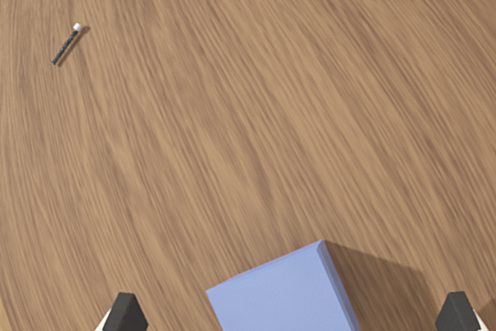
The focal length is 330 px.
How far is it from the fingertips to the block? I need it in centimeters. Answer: about 1.0 centimetres
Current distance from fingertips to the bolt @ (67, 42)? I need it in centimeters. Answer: about 18.8 centimetres
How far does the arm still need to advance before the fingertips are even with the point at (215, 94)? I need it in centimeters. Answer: about 7.4 centimetres
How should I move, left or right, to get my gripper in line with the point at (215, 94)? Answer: left
